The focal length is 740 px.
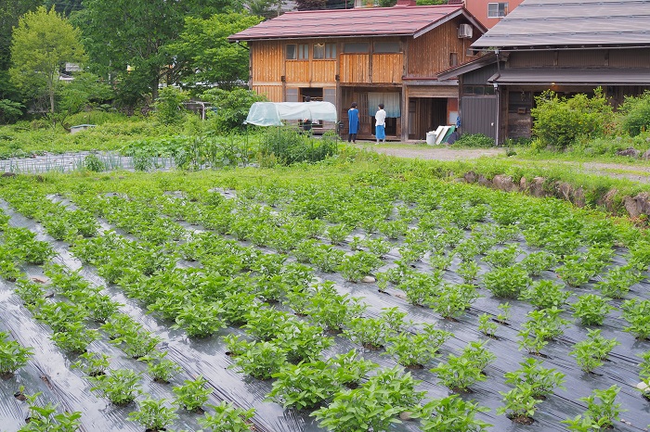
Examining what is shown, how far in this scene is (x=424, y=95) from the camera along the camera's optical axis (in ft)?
95.5

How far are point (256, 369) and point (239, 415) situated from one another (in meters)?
0.73

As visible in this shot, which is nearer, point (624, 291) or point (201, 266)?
point (624, 291)

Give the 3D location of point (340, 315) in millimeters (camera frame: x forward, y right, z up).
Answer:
(6902, 143, -932)

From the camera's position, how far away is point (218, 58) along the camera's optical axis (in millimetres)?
36000

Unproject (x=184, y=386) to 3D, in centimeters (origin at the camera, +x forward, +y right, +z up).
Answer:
(565, -107, -130)

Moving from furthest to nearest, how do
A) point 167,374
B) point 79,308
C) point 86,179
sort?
point 86,179, point 79,308, point 167,374

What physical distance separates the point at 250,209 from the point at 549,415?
841 cm

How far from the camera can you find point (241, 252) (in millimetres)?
9430

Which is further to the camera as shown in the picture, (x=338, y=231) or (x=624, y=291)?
(x=338, y=231)

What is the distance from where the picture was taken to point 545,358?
646cm

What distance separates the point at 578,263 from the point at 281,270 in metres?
3.52

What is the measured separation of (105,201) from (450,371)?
30.2 ft

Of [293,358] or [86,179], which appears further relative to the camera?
[86,179]

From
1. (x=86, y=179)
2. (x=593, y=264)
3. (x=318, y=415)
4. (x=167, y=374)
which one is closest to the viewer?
(x=318, y=415)

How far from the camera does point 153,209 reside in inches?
486

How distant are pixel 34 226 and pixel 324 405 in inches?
331

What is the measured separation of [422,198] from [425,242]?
353 cm

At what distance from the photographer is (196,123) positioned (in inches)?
962

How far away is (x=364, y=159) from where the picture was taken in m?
20.0

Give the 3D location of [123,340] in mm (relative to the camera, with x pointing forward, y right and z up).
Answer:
(6656, -1818, -1125)

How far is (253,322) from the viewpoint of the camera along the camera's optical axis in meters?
6.55

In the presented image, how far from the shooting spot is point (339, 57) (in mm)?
30750
